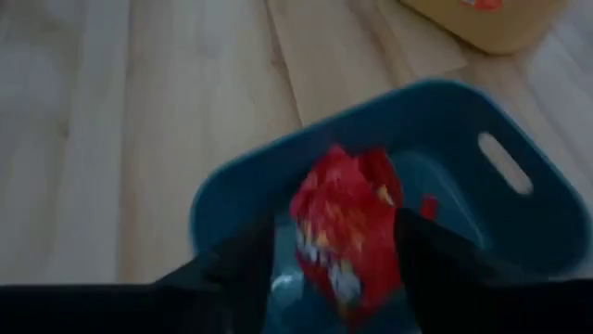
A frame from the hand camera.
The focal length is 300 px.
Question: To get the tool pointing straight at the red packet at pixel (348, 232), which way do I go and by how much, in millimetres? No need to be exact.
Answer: 12 mm to the right, 21 mm down.

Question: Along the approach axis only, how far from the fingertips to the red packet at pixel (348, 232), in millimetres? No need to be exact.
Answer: Approx. 25 mm.

